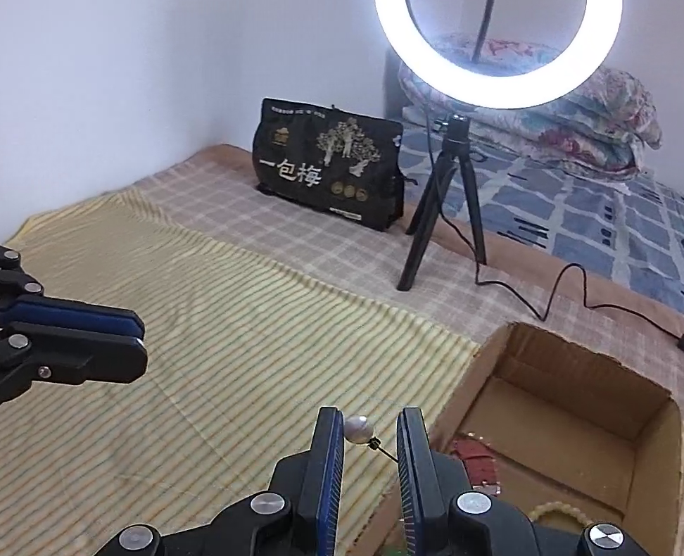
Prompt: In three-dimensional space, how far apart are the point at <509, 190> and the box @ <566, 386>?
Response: 24.1 in

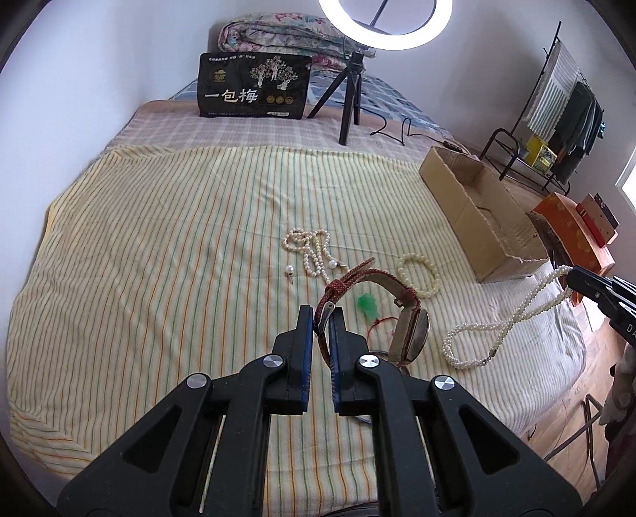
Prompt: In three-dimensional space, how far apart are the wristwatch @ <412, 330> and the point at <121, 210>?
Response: 13.0 in

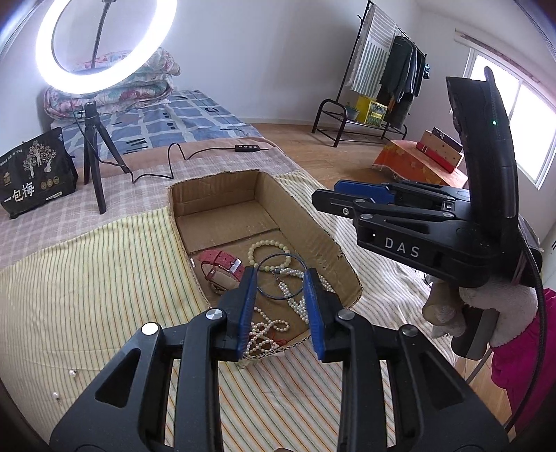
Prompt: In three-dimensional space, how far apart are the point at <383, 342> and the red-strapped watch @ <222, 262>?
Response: 7.1 in

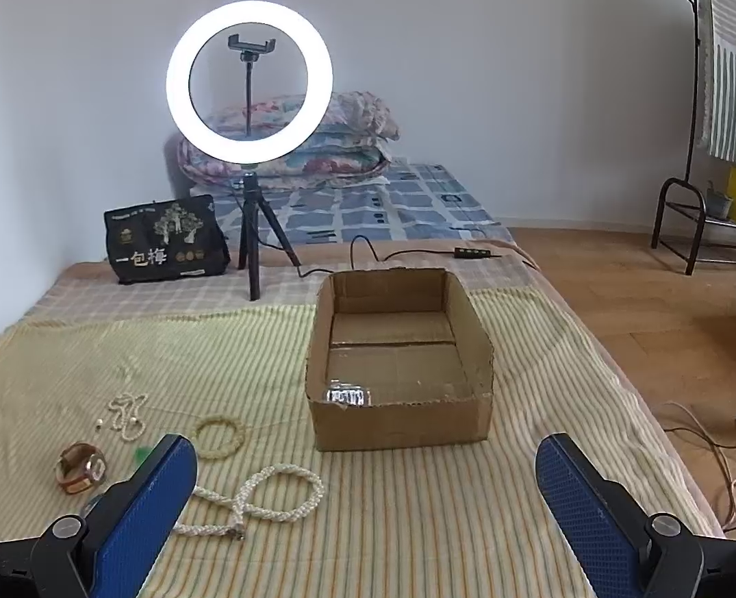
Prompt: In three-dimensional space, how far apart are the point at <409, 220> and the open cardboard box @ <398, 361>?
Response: 24.1 in

